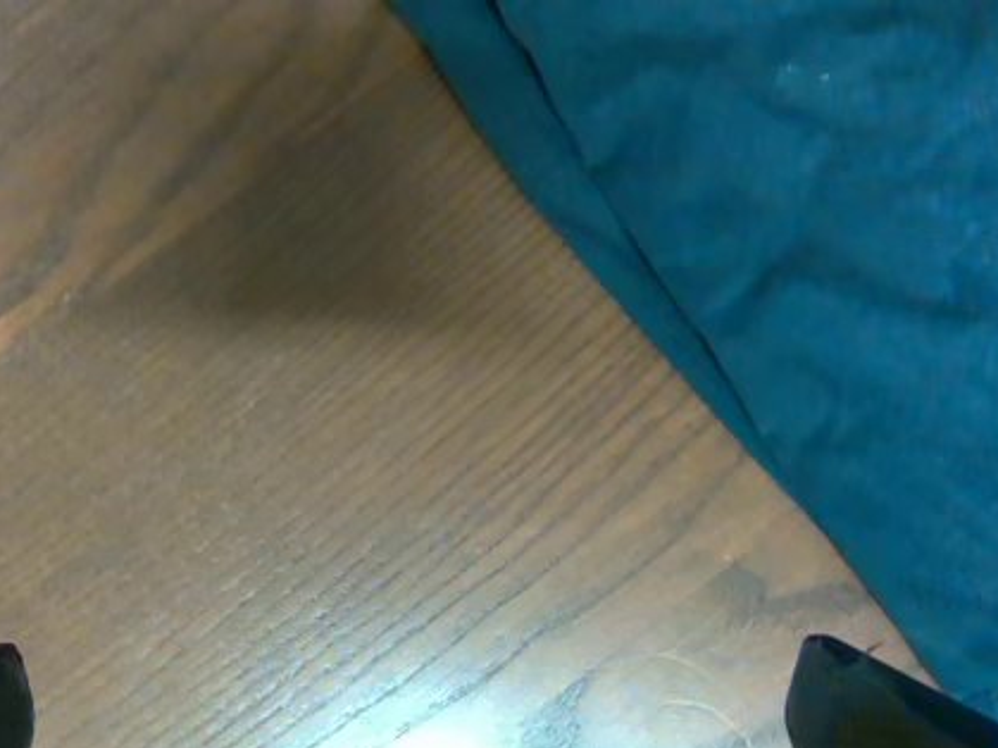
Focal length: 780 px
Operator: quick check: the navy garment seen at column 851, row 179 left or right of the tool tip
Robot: right
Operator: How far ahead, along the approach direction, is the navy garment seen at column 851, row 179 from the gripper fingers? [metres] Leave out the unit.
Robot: 0.168
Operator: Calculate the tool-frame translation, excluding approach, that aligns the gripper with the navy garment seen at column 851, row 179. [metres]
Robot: right 0.133 / up 0.043
